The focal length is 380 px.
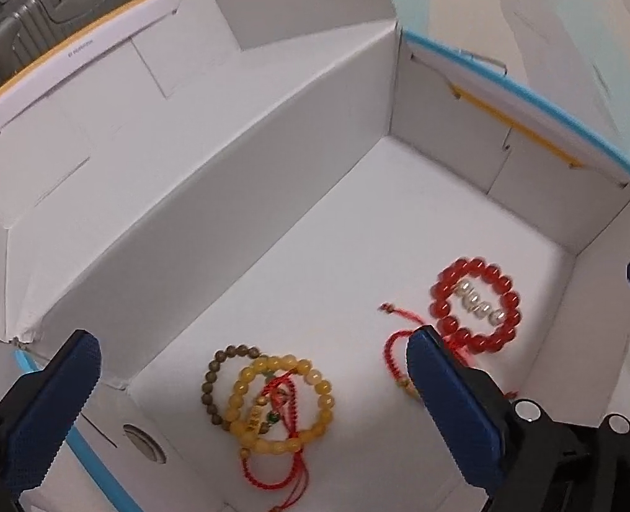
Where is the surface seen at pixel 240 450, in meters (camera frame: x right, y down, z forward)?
(-0.044, 0.127, 0.222)

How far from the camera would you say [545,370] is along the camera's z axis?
0.226m

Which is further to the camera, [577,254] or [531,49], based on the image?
[531,49]

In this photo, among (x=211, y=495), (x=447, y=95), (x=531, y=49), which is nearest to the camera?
(x=211, y=495)

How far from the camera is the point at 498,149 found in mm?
281

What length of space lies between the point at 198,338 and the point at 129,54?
299 millimetres

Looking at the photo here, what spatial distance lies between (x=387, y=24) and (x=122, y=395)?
0.343m

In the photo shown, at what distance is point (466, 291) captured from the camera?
27.6cm

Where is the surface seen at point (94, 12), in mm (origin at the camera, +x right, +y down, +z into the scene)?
(-340, -394, 444)

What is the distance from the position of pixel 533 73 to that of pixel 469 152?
0.932ft

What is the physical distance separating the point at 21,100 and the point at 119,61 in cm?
11.2

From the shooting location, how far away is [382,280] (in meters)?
0.289

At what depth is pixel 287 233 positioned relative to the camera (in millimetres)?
308

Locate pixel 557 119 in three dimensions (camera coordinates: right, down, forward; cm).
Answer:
(17.9, -9.2, 22.1)

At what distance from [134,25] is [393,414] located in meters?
0.431

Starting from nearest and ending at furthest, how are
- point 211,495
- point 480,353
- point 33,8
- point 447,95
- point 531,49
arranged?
1. point 211,495
2. point 480,353
3. point 447,95
4. point 33,8
5. point 531,49

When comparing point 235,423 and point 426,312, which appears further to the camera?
point 426,312

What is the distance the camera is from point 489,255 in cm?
29.8

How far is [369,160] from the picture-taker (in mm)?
344

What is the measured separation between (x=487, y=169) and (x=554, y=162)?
0.066 meters

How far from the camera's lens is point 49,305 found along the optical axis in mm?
150

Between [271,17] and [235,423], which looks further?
[271,17]

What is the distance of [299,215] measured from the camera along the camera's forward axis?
0.307 metres
